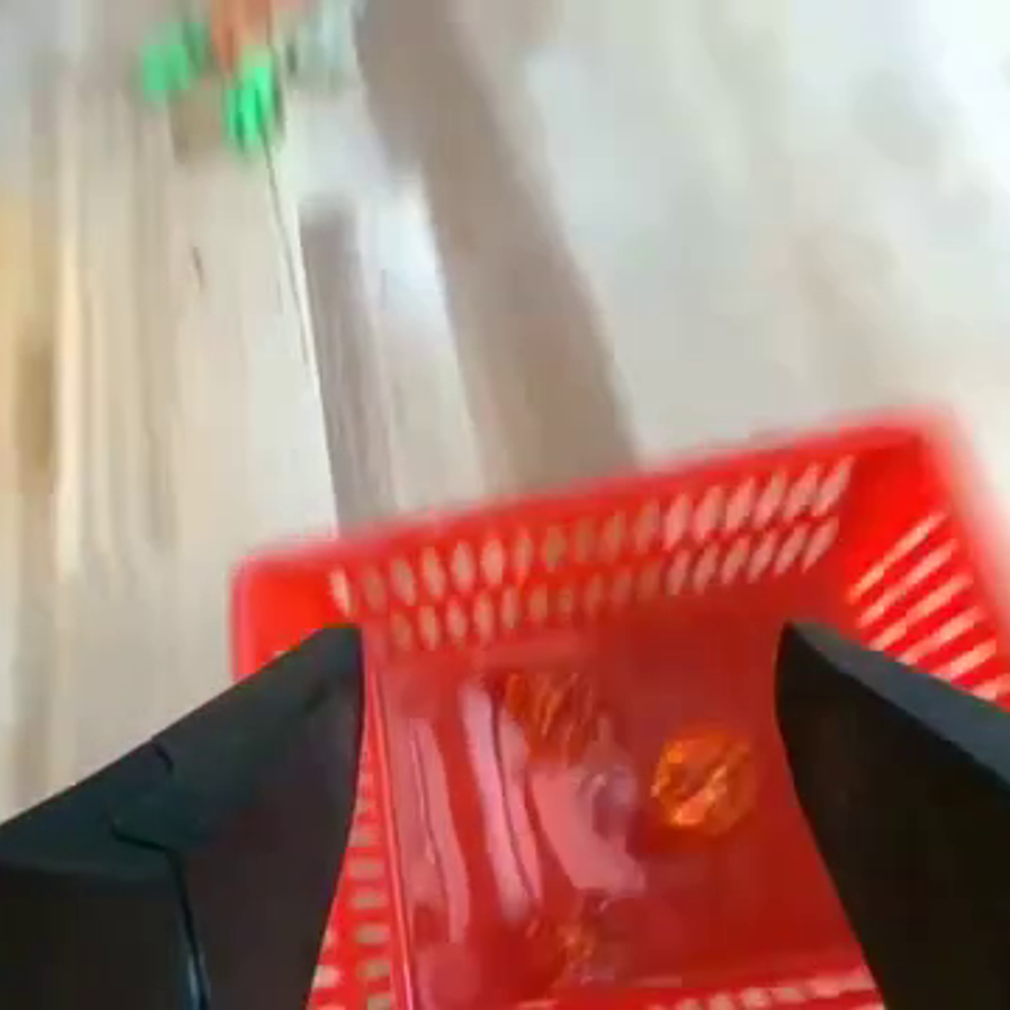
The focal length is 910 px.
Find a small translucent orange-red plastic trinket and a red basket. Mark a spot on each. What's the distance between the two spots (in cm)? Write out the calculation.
Small translucent orange-red plastic trinket: at (708, 775), depth ≈ 21.9 cm
Red basket: at (632, 579), depth ≈ 22.5 cm
Difference in the image plane ≈ 5.0 cm
Depth difference = 22.5 − 21.9 = 0.6 cm
Total distance = √(difference in the image plane² + depth difference²) = √(5.0² + 0.6²) = 5.0 cm
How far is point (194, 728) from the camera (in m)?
0.076
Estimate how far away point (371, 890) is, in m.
0.207
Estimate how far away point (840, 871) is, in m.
0.090
